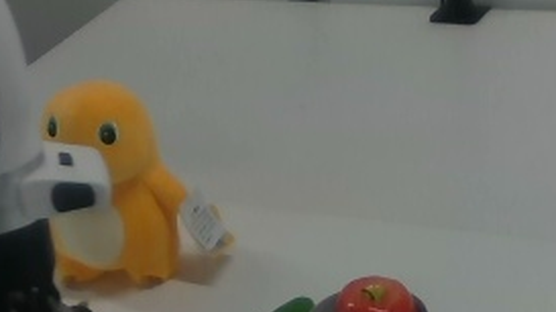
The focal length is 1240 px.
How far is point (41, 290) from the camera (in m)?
0.953
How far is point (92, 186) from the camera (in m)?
0.916
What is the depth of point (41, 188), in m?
0.903
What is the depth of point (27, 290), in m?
0.954
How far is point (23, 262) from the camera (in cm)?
93.2
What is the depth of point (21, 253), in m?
0.928
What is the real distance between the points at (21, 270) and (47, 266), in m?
0.026
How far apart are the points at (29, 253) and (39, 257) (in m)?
0.011
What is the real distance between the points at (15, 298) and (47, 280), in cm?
3.3
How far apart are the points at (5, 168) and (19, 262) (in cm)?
7.9
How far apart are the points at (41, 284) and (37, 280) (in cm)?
0.6
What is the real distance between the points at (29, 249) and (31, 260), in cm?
0.9
